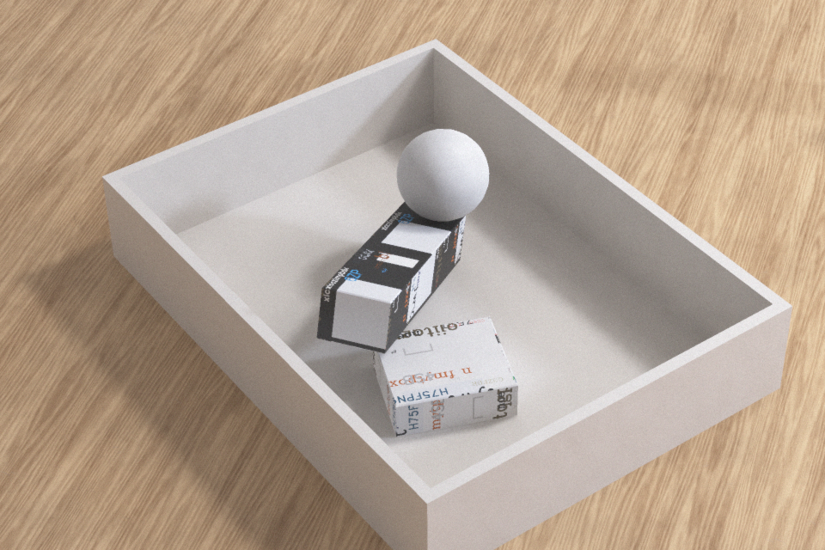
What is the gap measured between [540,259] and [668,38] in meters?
0.32

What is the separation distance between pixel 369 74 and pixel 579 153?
18.8 centimetres

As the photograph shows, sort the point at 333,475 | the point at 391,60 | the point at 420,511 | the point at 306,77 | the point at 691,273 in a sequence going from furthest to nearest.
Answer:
the point at 306,77 → the point at 391,60 → the point at 691,273 → the point at 333,475 → the point at 420,511

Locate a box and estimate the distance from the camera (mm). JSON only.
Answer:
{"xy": [388, 280], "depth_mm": 1296}

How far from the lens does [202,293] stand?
4.367ft

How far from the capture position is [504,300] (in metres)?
1.41

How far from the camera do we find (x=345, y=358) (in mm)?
1361

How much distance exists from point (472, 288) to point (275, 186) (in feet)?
0.63

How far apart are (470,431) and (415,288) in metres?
0.10

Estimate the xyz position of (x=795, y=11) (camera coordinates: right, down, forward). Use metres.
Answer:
(0.335, -0.231, 1.699)

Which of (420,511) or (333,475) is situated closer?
(420,511)

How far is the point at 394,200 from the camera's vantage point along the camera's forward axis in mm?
1497

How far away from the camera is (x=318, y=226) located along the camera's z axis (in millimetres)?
1474

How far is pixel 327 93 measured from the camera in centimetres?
148.6

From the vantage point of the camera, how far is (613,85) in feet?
5.30

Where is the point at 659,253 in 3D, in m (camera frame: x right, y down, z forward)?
(0.175, -0.016, 1.378)

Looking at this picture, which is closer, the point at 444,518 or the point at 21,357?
the point at 444,518

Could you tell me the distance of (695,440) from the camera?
1300mm
